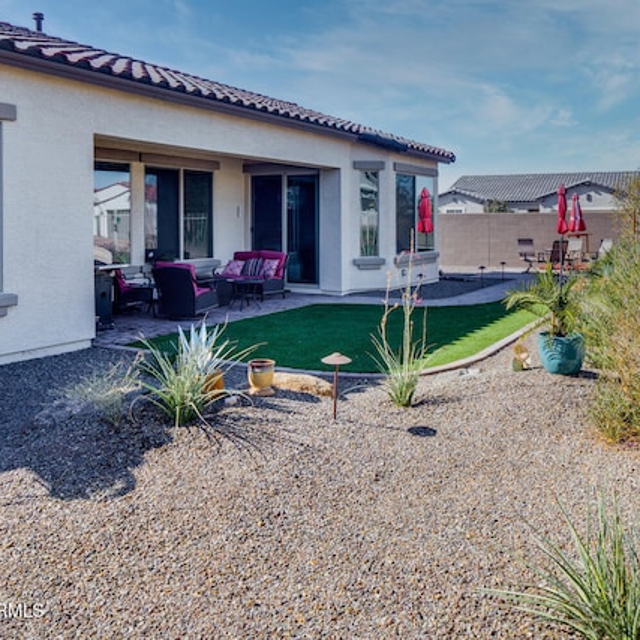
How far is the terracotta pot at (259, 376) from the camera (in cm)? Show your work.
Edges: (261, 358), (261, 395)
True size ≈ 37.6 cm
Size in the image = 395 - 358 = 37 px
Focal length ≈ 690 px
Depth = focal length * true size / size in the image = 690 * 37.6 / 37 = 701.2 cm
